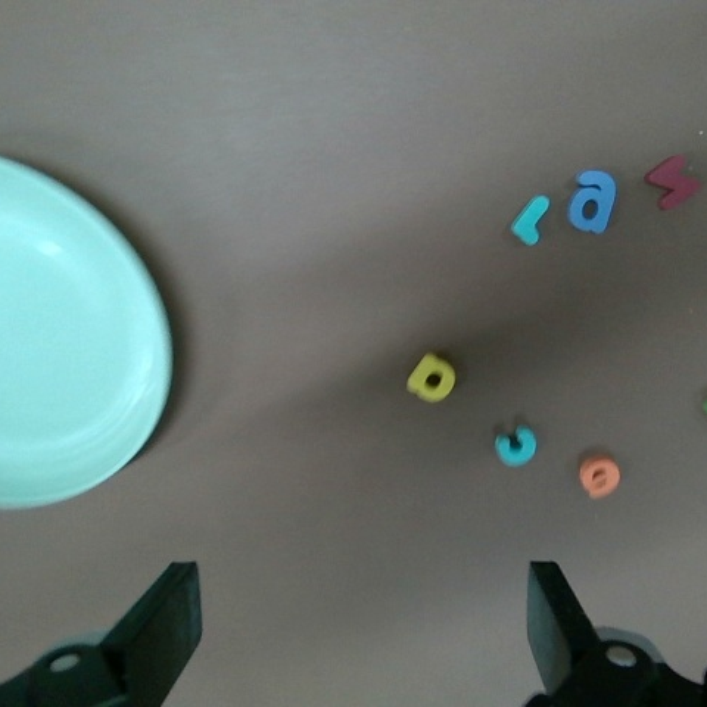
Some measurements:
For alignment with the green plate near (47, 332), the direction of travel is left.
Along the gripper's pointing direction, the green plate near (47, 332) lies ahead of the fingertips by 16.3cm.
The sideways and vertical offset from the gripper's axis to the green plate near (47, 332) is 19.0cm left and 6.4cm up.
